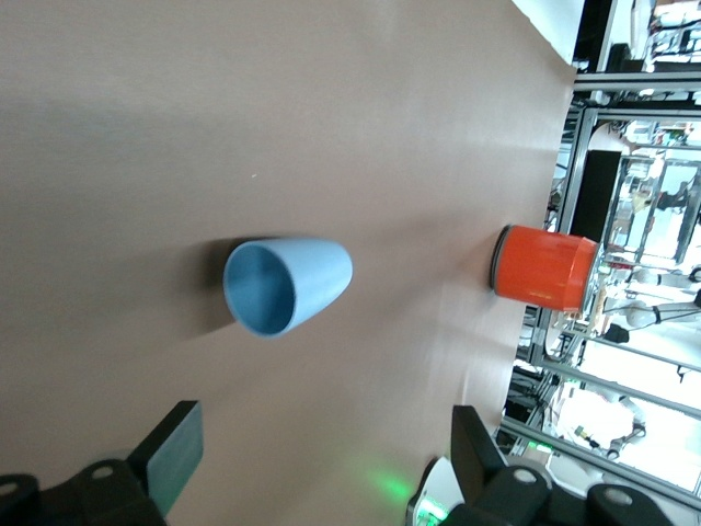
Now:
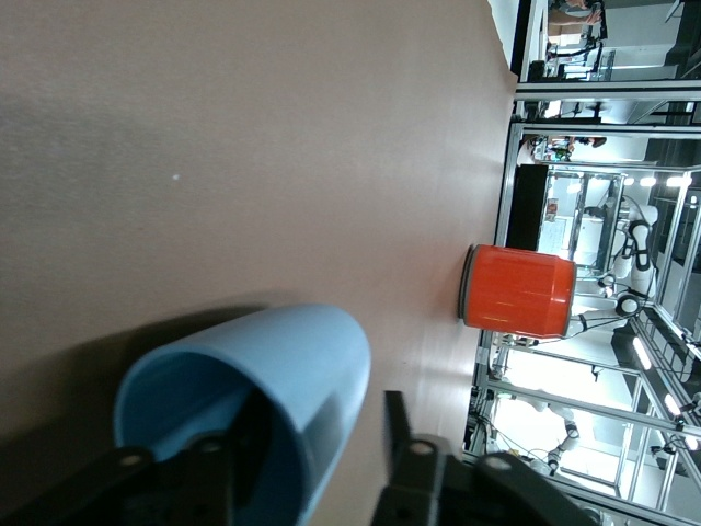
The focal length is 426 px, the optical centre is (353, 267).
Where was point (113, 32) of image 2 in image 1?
[228, 118]
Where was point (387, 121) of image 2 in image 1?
[396, 132]
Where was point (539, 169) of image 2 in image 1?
[610, 156]
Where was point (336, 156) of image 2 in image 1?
[350, 160]
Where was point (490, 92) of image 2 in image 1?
[531, 89]
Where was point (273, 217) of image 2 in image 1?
[304, 197]
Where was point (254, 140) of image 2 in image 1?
[293, 156]
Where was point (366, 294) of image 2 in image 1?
[376, 250]
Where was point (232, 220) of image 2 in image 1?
[280, 198]
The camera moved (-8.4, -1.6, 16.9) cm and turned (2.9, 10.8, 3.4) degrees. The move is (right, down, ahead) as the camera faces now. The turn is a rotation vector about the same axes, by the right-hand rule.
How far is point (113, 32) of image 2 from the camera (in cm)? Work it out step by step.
Same point in image 1: (228, 118)
Lens distortion: small
Corrected for the turn = (228, 118) rotated by (-2.9, -10.8, -3.4) degrees = (129, 142)
Disparity in y = 142 - 32 = 110 px
Pixels from centre = 142 - 267 = -125 px
Depth = (focal length · move down - pixels from centre · move ahead) / disparity = (426 · (-1.6) - (-125) · 16.9) / 110 = (-681.6 - (-2112.5)) / 110 = 1430.9 / 110 = 13.0 cm
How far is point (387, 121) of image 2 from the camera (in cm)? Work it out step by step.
Same point in image 1: (396, 132)
Lens distortion: small
Corrected for the turn = (396, 132) rotated by (-2.9, -10.8, -3.4) degrees = (308, 155)
Disparity in x = 308 - 387 = -79 px
Pixels from centre = 308 - 353 = -45 px
Depth = (focal length · move right - pixels from centre · move ahead) / disparity = (426 · (-8.4) - (-45) · 16.9) / (-79) = (-3578.4 - (-760.5)) / (-79) = -2817.9 / (-79) = 35.7 cm
